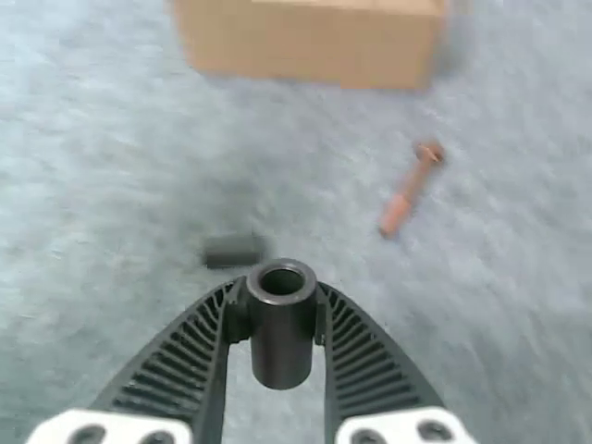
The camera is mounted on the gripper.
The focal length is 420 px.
Prompt: Pick the nearer of point (336,323) and the loose sleeve at (233,251).
Response: point (336,323)

Prompt: depth from camera for point (315,58)
Response: 31.6 cm

Prompt: Which is more close to camera, the black sleeve at (279,319) or point (262,248)?
Response: the black sleeve at (279,319)

Prompt: Point (509,326) and point (555,184): which is further from the camera?
Response: point (555,184)

Prompt: I want to know how far point (421,211) is from the camera.
Response: 27.4 cm

Prompt: Estimate how far from the lens point (548,88) is.
Response: 32.4 cm

Prompt: I need the actual distance from the loose sleeve at (233,251) to the black sleeve at (279,319), not the on-screen one.
Response: 13.7 cm

Prompt: Work out how far point (421,211) is from point (262,248).
Response: 10.7 cm

